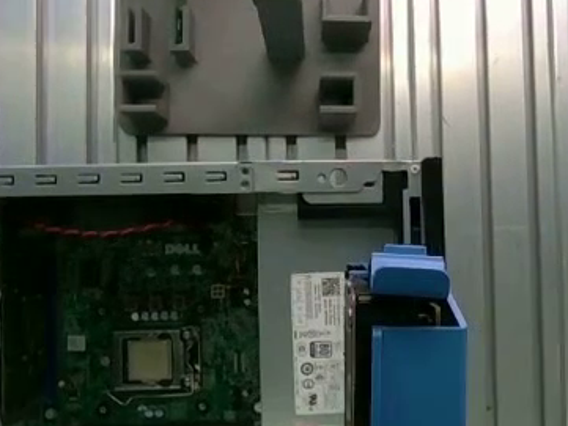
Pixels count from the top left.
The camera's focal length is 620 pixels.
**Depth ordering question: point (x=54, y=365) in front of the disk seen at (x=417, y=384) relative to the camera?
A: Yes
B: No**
B

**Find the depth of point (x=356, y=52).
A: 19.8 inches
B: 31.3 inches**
A

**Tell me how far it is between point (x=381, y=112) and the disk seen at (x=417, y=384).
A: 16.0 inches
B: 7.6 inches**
A

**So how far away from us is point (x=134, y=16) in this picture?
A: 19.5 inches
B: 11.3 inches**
A

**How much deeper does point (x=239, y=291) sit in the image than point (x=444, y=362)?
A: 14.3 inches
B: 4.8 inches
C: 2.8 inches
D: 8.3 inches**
A

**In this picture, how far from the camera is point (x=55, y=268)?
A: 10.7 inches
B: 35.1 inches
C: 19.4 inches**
C

